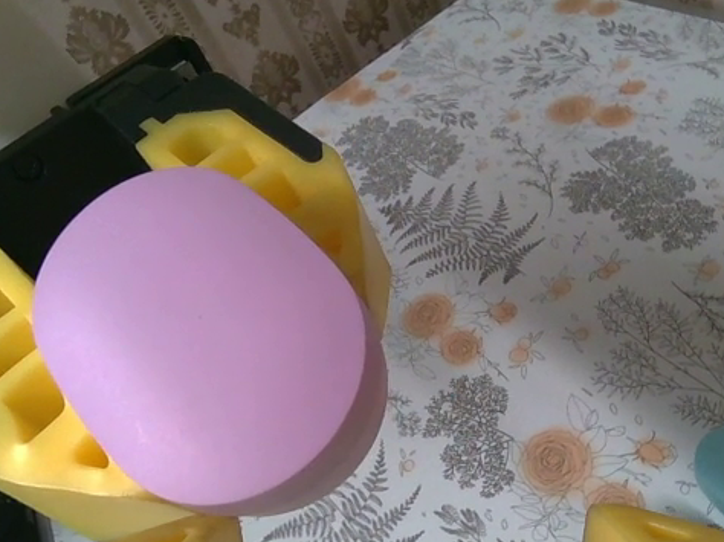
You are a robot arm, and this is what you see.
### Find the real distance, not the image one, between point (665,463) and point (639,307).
approximately 10.7 centimetres

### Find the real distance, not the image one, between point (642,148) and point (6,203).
approximately 45.2 centimetres

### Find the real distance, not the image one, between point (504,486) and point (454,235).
approximately 21.4 centimetres

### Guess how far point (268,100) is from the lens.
approximately 76.4 centimetres

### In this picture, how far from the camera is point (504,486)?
approximately 33.7 centimetres

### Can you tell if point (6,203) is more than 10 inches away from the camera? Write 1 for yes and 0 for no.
0

